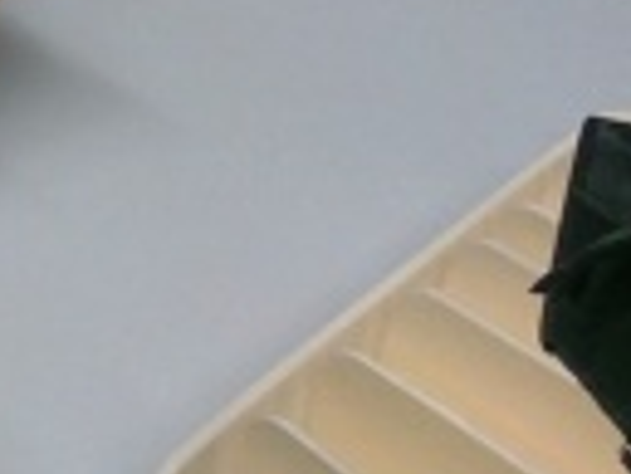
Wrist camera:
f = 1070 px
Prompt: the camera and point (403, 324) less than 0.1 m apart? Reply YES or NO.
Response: NO

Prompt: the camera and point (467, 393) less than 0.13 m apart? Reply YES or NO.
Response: NO

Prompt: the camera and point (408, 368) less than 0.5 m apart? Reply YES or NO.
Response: YES

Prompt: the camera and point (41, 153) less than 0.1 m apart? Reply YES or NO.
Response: NO

